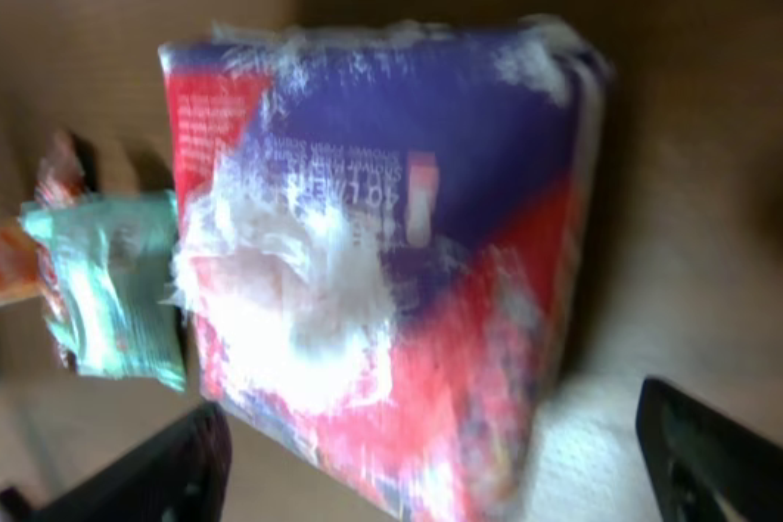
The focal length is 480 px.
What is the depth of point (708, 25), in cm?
11.5
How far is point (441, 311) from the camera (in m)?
0.119
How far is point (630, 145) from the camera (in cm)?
13.1
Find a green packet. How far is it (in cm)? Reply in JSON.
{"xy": [106, 239], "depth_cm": 23.7}
